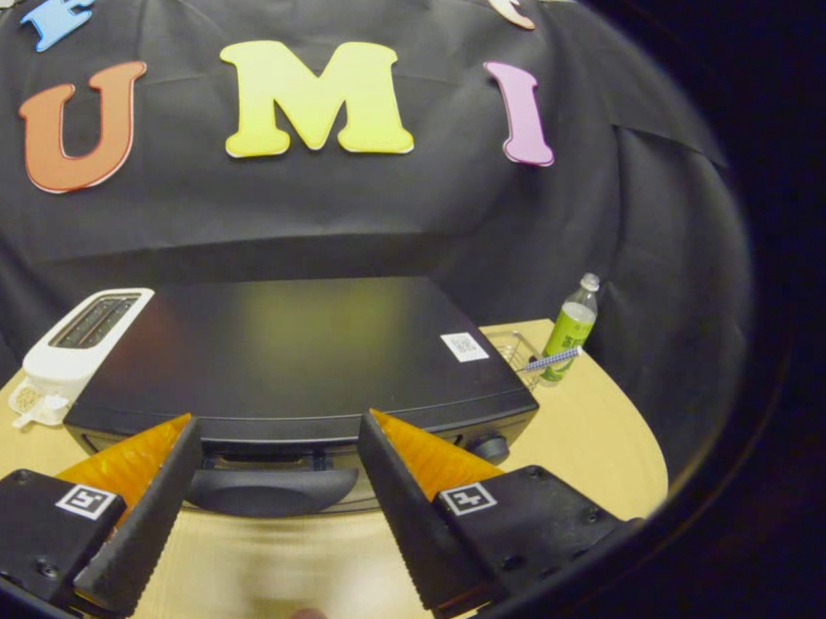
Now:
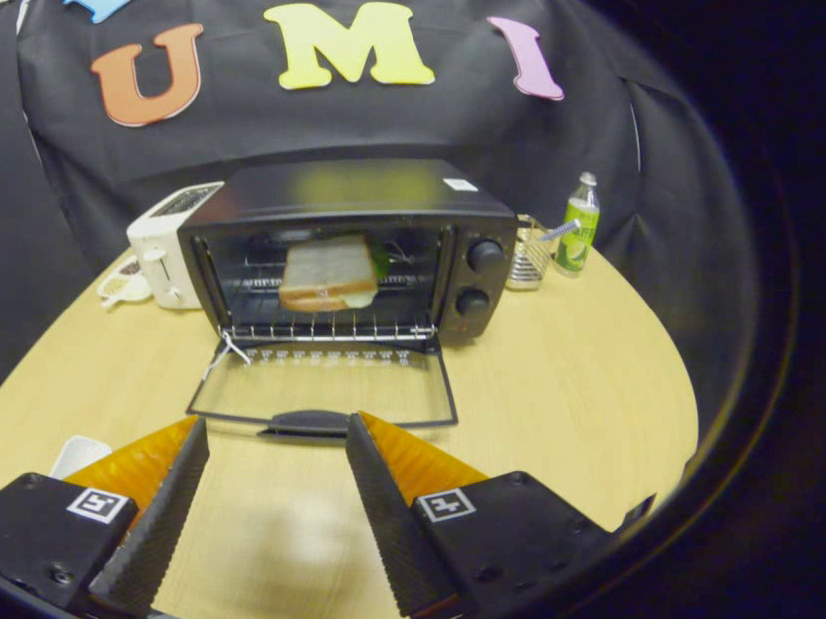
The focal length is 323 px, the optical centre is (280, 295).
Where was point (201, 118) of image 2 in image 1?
[130, 189]
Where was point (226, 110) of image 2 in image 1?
[159, 180]
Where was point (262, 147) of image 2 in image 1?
[198, 232]
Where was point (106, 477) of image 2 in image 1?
on the gripper
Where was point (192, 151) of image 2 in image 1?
[117, 231]
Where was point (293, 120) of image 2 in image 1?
[238, 198]
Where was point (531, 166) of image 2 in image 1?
[503, 247]
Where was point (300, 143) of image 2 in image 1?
[243, 229]
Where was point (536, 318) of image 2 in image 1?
hidden
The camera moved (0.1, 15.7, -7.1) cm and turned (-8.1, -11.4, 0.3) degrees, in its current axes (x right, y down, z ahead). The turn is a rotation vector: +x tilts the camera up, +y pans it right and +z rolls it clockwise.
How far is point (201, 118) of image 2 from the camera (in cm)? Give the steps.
Same point in image 1: (130, 189)
Lens distortion: too large to triangulate
Estimated depth ≈ 58.9 cm
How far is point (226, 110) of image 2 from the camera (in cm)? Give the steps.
Same point in image 1: (159, 180)
Lens distortion: too large to triangulate
Estimated depth ≈ 57.6 cm
